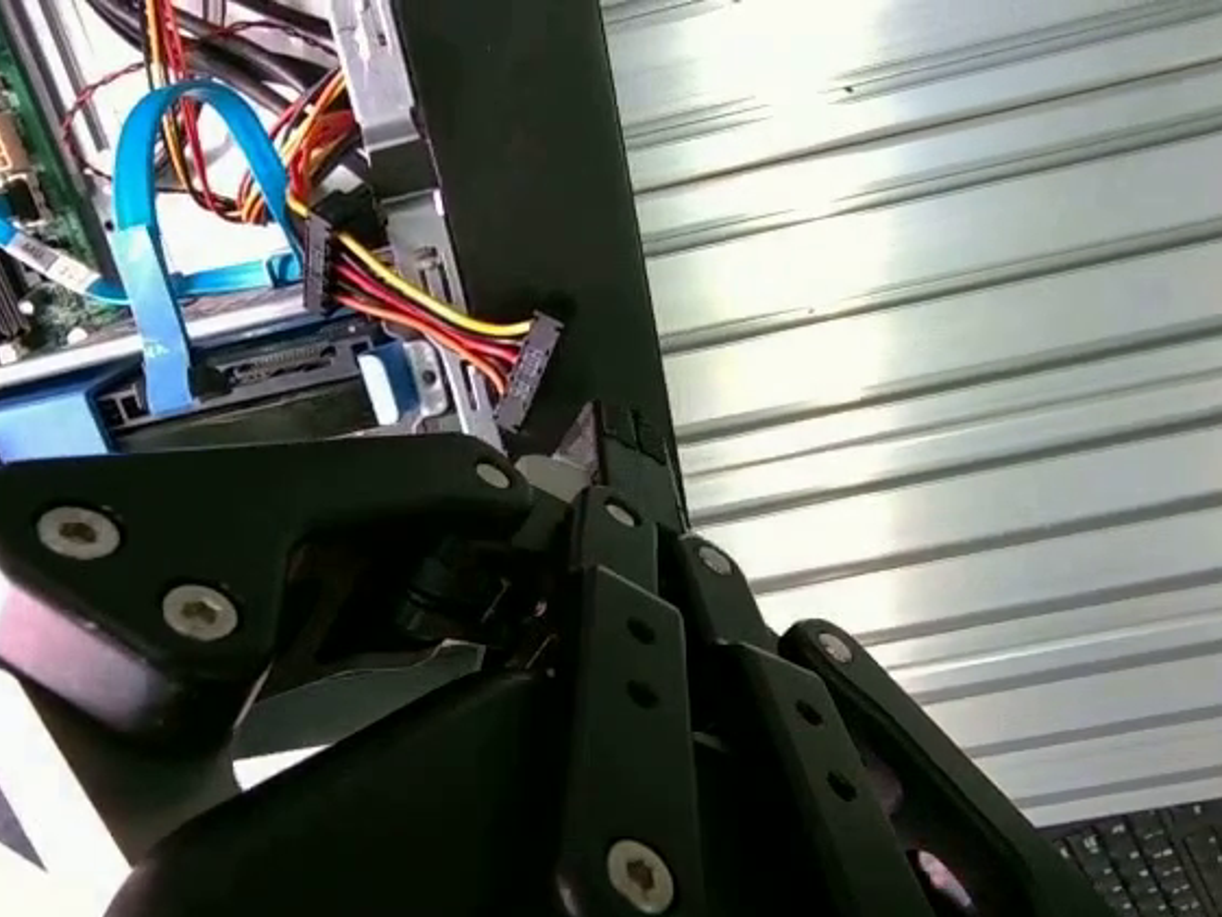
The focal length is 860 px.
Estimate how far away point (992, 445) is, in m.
0.367
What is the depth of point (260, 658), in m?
0.072
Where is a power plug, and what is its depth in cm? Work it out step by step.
Position in the image: (521, 367)
Edge pixels: (503, 427), (550, 319)
Size in the image = √((550 - 503)² + (427 - 319)²) = 118 px
Real size ≈ 2.3 cm
Distance from the camera = focal length · real size / size in the image = 860 · 2.3 / 118 = 16.8 cm
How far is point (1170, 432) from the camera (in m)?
0.364
